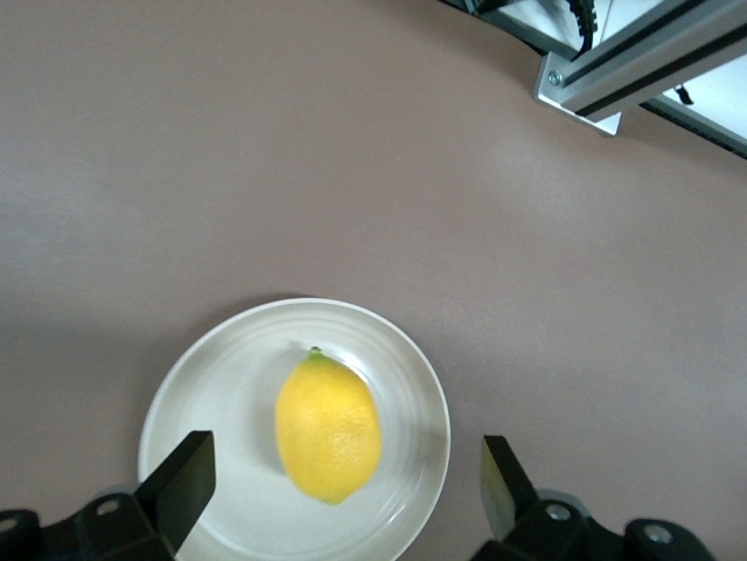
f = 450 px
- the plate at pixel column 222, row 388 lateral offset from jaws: left: 8.8 cm
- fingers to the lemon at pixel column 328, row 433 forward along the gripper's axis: 8.5 cm
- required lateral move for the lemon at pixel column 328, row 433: left
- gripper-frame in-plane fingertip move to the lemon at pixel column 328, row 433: left: 1.7 cm; down: 2.7 cm
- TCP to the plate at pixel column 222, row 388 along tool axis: 12.2 cm
